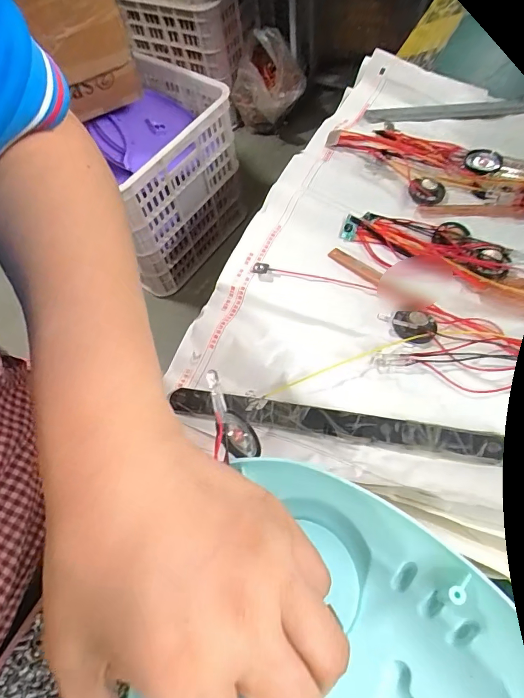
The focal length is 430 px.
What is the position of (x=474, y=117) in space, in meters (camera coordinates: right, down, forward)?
(0.198, -0.216, 0.397)

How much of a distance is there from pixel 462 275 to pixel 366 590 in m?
0.219

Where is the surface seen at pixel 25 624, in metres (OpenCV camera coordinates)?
(-0.124, 0.145, 0.223)

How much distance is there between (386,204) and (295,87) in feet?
4.518

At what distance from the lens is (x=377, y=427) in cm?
26.1

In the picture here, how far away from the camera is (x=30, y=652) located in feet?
0.714

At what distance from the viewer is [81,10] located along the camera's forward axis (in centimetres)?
83.8

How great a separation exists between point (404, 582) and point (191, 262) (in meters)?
1.120

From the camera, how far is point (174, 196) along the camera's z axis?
3.417ft

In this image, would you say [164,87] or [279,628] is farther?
[164,87]

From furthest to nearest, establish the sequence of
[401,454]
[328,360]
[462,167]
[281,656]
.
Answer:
[462,167], [328,360], [401,454], [281,656]

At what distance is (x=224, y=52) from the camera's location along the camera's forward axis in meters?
1.369

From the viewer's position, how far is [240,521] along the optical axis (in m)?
0.152

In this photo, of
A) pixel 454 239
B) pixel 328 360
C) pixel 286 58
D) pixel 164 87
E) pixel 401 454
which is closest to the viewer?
pixel 401 454

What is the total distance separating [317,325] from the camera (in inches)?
11.49

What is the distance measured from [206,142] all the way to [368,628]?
106.9 centimetres

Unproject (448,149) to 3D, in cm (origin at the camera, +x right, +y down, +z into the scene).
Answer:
(15.5, -16.7, 35.6)

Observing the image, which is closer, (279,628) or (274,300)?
(279,628)

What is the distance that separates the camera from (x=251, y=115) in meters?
1.539

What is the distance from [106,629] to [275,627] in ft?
0.169

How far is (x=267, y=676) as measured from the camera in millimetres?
131

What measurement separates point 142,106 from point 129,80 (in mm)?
161

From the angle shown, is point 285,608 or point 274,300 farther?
point 274,300
